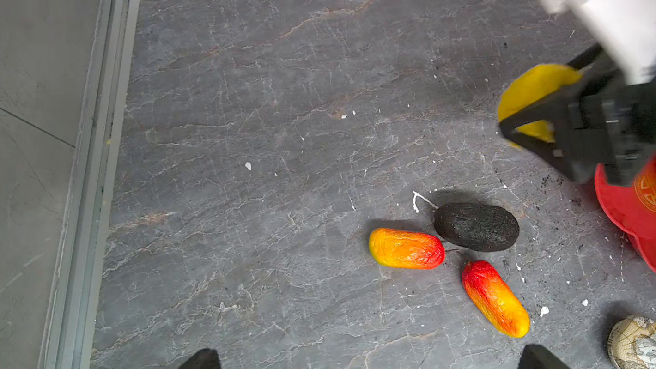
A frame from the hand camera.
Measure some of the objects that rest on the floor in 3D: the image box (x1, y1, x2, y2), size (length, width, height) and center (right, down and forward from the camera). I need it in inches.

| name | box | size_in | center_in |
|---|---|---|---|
| red and yellow fruit | [462, 260, 530, 338] | [3.1, 1.3, 1.5] | [6.8, 4.5, 12.3] |
| dark avocado | [434, 203, 519, 252] | [3.4, 1.7, 1.9] | [6.3, 1.9, 13.0] |

